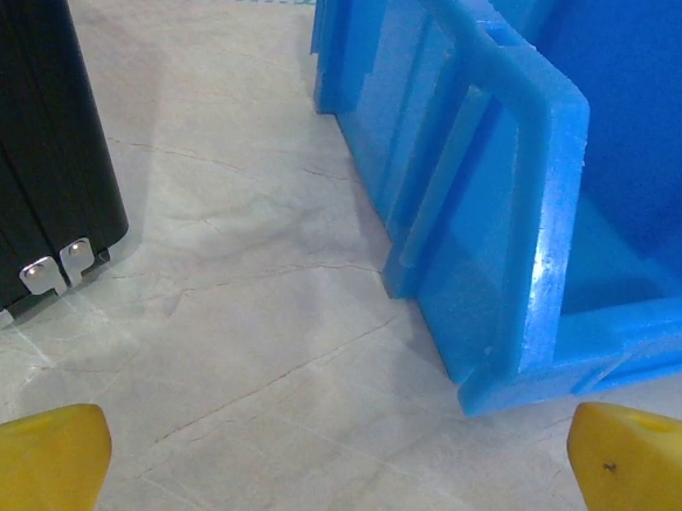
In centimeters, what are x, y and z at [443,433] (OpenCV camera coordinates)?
(3.7, 6.3, 16.4)

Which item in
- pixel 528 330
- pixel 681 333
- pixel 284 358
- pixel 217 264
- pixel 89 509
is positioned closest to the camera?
pixel 89 509

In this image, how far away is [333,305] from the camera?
7.51 inches

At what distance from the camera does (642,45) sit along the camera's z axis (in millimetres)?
225

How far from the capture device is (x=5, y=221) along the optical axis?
0.12 m

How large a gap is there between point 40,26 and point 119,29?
0.752 feet

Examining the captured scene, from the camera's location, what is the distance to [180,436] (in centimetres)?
14.7

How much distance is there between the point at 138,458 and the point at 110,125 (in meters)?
0.17

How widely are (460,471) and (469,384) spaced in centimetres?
3.8

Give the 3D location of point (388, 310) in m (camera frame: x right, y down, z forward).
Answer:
(0.020, 0.023, 0.194)

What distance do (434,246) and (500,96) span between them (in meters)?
0.06

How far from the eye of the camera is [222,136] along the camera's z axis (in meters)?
0.25

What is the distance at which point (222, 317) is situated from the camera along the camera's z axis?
0.584ft

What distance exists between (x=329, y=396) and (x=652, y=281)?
0.17 metres

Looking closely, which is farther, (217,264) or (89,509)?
(217,264)

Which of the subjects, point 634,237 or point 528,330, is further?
point 634,237

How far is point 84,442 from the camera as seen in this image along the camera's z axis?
85 millimetres

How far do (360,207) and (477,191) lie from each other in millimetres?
101

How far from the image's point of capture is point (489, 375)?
0.13 metres

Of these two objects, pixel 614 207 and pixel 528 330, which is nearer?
pixel 528 330

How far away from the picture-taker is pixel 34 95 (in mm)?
113

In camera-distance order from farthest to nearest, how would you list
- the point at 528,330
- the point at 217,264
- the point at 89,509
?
1. the point at 217,264
2. the point at 528,330
3. the point at 89,509

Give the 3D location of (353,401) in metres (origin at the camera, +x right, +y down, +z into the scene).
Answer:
(0.005, 0.053, 0.165)
